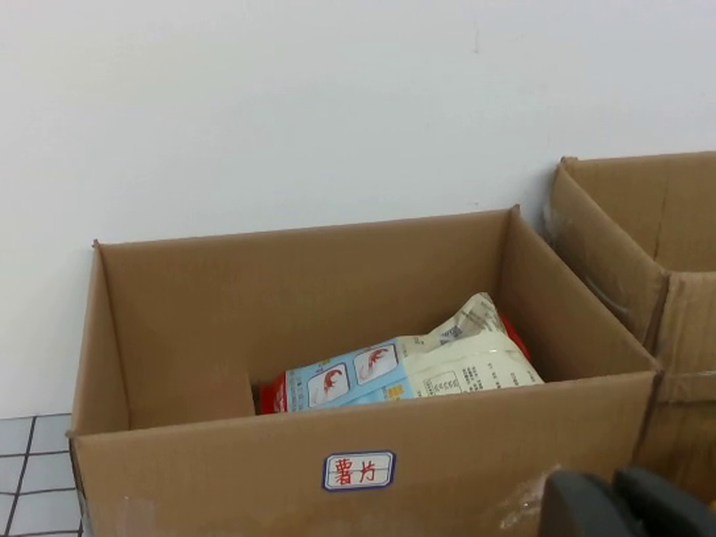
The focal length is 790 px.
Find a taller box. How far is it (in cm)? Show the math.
Location: (217, 520)
Opposite edges: (73, 440), (650, 391)
Span in pixels = sqrt((650 - 73)^2 + (440 - 391)^2) = 579 px
True span ≈ 29.9 cm
Depth = focal length * true span / span in pixels = 790 * 29.9 / 579 = 40.8 cm
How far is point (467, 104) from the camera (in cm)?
55.3
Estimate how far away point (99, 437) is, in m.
0.381
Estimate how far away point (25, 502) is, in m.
0.560
